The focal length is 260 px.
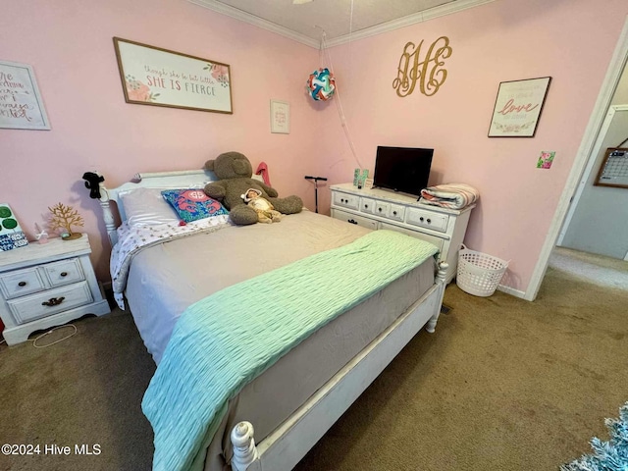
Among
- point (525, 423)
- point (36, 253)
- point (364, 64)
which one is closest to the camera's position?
point (525, 423)

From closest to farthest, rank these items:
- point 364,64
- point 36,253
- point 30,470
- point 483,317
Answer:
point 30,470, point 36,253, point 483,317, point 364,64

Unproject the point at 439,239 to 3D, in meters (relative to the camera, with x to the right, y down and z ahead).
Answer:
(1.10, 0.04, 2.28)

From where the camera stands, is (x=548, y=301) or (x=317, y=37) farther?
(x=317, y=37)

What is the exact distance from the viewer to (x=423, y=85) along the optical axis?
8.25 ft

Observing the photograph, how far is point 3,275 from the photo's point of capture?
5.27 ft

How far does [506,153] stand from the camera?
2195 millimetres

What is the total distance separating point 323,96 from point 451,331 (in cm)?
274

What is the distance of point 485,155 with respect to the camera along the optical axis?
7.54 feet

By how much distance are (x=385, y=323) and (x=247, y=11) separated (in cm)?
294

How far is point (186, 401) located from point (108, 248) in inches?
80.9

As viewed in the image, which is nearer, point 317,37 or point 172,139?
point 172,139

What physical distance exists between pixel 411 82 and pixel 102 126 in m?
2.77

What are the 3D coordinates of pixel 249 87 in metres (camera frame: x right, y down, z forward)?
(-0.67, -1.55, 2.71)

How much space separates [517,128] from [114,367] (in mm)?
3380

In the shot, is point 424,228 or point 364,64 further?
point 364,64

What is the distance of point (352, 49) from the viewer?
9.61ft

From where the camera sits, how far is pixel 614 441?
4.05ft

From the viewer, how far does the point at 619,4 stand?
1622mm

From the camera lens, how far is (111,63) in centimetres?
195

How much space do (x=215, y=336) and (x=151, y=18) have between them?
2.53 m

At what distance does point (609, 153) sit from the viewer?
312 cm

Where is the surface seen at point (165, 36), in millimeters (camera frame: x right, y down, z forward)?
(-1221, -1633, 2121)
